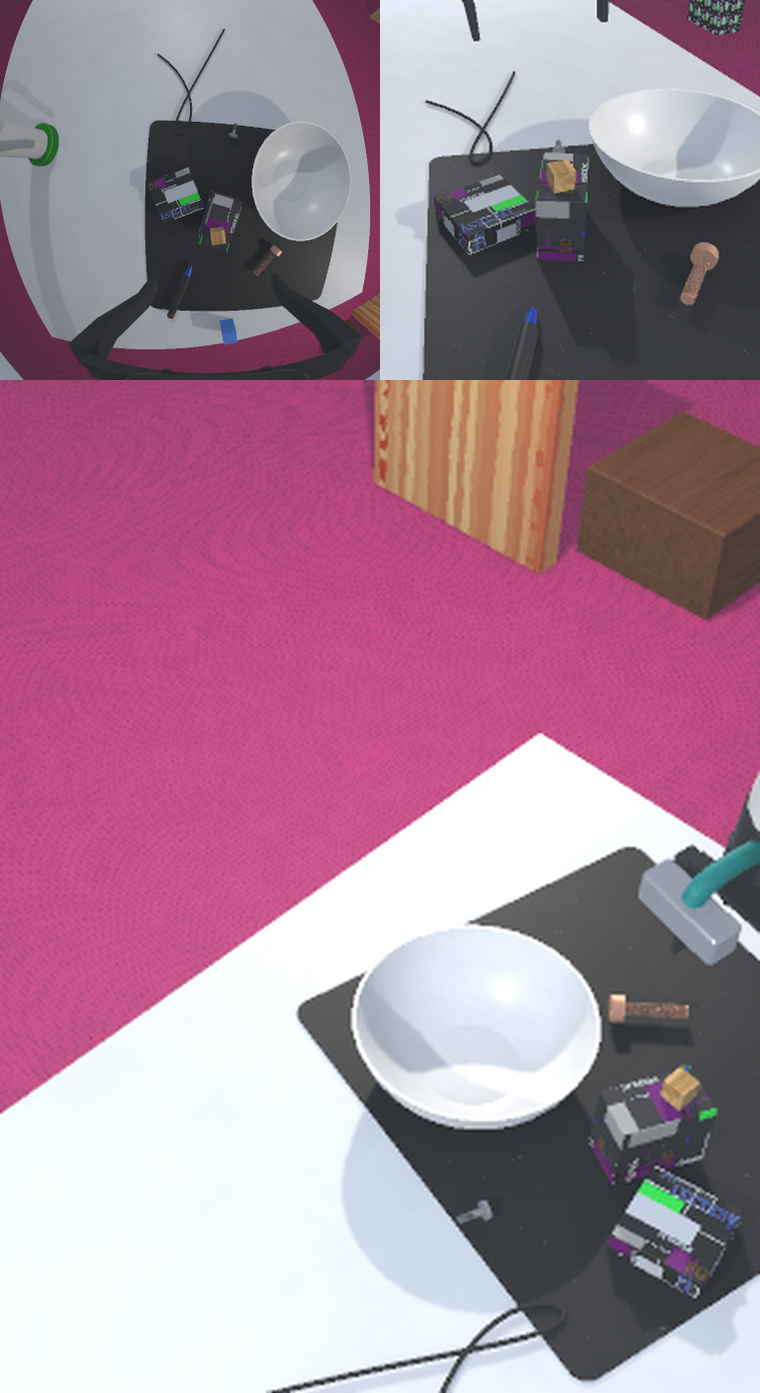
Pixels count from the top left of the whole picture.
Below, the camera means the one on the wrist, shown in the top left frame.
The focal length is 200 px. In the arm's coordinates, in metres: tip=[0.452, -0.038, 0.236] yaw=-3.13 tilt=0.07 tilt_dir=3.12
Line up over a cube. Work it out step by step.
Cube: pixel (218, 235)
Spot straight below the gripper: (205, 233)
Error right in the image ≈ 0.016 m
Error up in the image ≈ 0.001 m
Image right, in the arm's axes = (cos(yaw), sin(yaw)) = (cos(-3.13), sin(-3.13)) = (-1.000, -0.012)
Image up, in the arm's axes = (-sin(yaw), cos(yaw)) = (0.012, -1.000)
Move = error right × image right + error up × image up = 0.016 × (-1.000, -0.012) + 0.001 × (0.012, -1.000) = (-0.016, -0.001) m
Goal = tip + move = (0.452, -0.038) + (-0.016, -0.001) = (0.436, -0.039) m
Distance to move = √((-0.016)² + (-0.001)²) = 0.016 m
Lined up before the move (within 0.02 m)? 0.016 < 0.02, so yes
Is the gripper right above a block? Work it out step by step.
Block: pixel (228, 331)
Spot straight below the gripper: (205, 233)
Error right in the image ≈ 0.036 m
Error up in the image ≈ -0.223 m
Image right, in the arm's axes = (cos(yaw), sin(yaw)) = (cos(-3.13), sin(-3.13)) = (-1.000, -0.012)
Image up, in the arm's axes = (-sin(yaw), cos(yaw)) = (0.012, -1.000)
Move = error right × image right + error up × image up = 0.036 × (-1.000, -0.012) + (-0.223) × (0.012, -1.000) = (-0.039, 0.223) m
Goal = tip + move = (0.452, -0.038) + (-0.039, 0.223) = (0.413, 0.185) m
Distance to move = √((-0.039)² + 0.223²) = 0.226 m
Lined up (within 0.02 m)? 0.226 ≥ 0.02, so no
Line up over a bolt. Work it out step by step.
Bolt: pixel (268, 259)
Spot straight below the gripper: (205, 233)
Error right in the image ≈ 0.116 m
Error up in the image ≈ -0.075 m
Image right, in the arm's axes = (cos(yaw), sin(yaw)) = (cos(-3.13), sin(-3.13)) = (-1.000, -0.012)
Image up, in the arm's axes = (-sin(yaw), cos(yaw)) = (0.012, -1.000)
Move = error right × image right + error up × image up = 0.116 × (-1.000, -0.012) + (-0.075) × (0.012, -1.000) = (-0.117, 0.074) m
Goal = tip + move = (0.452, -0.038) + (-0.117, 0.074) = (0.335, 0.036) m
Distance to move = √((-0.117)² + 0.074²) = 0.138 m
Lined up before the move (within 0.02 m)? 0.138 ≥ 0.02, so no
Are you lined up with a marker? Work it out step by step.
Marker: pixel (179, 293)
Spot straight below the gripper: (205, 233)
Error right in the image ≈ -0.052 m
Error up in the image ≈ -0.134 m
Image right, in the arm's axes = (cos(yaw), sin(yaw)) = (cos(-3.13), sin(-3.13)) = (-1.000, -0.012)
Image up, in the arm's axes = (-sin(yaw), cos(yaw)) = (0.012, -1.000)
Move = error right × image right + error up × image up = -0.052 × (-1.000, -0.012) + (-0.134) × (0.012, -1.000) = (0.050, 0.135) m
Goal = tip + move = (0.452, -0.038) + (0.050, 0.135) = (0.502, 0.097) m
Distance to move = √(0.050² + 0.135²) = 0.144 m
Lined up (within 0.02 m)? 0.144 ≥ 0.02, so no
